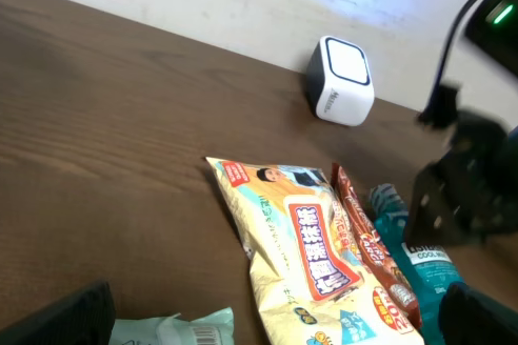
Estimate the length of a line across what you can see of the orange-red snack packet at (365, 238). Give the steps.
True size ≈ 15.8 cm
Edge pixels: (331, 177), (417, 329)
Apparent size = sqrt((417 - 331)^2 + (329 - 177)^2) = 175 px
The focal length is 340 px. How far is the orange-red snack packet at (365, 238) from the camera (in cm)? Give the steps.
Distance from the camera = focal length * true size / apparent size = 340 * 15.8 / 175 = 30.7 cm
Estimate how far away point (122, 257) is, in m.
0.25
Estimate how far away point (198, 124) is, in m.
0.40
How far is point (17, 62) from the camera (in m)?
0.36
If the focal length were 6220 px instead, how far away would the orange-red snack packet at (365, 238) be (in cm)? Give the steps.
Distance from the camera = focal length * true size / apparent size = 6220 * 15.8 / 175 = 561.6 cm
